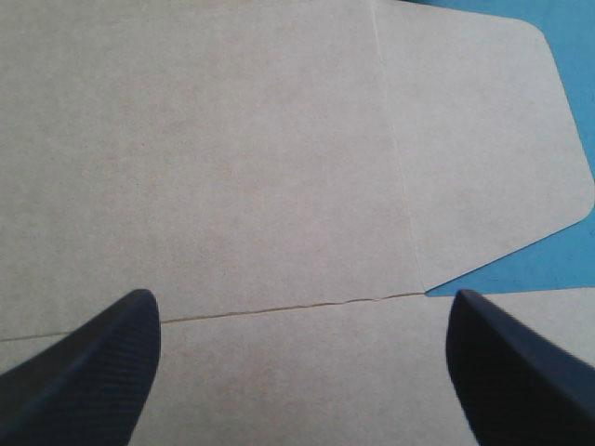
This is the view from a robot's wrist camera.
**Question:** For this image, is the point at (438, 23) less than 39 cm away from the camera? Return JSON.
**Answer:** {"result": true}

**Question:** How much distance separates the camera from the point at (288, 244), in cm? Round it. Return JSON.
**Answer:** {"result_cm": 23}

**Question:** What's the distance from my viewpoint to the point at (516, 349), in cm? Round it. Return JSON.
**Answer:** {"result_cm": 9}

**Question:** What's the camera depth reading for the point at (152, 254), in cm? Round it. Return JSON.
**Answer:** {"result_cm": 24}

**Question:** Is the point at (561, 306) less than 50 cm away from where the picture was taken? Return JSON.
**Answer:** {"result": true}

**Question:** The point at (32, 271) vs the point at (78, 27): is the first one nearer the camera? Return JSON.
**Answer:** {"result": true}

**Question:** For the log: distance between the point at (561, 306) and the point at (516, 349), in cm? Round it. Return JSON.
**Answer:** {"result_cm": 16}

